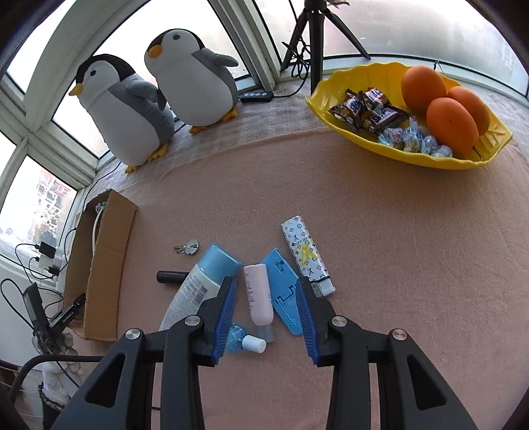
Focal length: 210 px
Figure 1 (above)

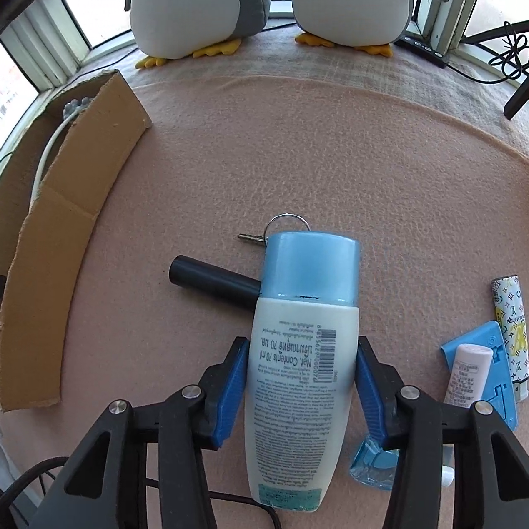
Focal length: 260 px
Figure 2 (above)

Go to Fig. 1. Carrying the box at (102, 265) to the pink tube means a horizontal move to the right in the frame.
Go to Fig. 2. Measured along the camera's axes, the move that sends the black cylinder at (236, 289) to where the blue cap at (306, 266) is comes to 3 cm right, 1 cm up and 2 cm back.
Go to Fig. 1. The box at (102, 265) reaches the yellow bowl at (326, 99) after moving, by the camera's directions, 33 cm right, 22 cm up and 3 cm back.
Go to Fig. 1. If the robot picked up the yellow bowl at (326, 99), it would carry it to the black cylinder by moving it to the left in the frame.
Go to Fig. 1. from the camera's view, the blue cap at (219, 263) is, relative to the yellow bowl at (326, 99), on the left.
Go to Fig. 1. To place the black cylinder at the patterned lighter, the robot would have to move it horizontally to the right in the image.
